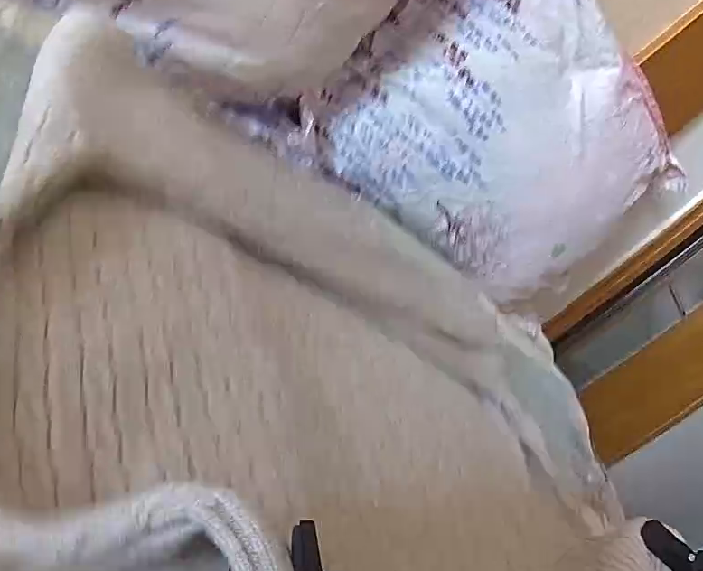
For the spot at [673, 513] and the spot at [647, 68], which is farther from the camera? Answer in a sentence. Of the two, the spot at [673, 513] and the spot at [647, 68], the farther is the spot at [673, 513].
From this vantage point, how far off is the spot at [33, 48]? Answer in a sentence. The distance between the lens and the spot at [33, 48] is 301 mm.
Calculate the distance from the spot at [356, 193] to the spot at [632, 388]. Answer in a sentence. The 3D distance between the spot at [356, 193] and the spot at [632, 388] comes to 1666 mm.
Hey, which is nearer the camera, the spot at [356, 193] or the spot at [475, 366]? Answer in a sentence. Between the spot at [356, 193] and the spot at [475, 366], the one more in the foreground is the spot at [475, 366].
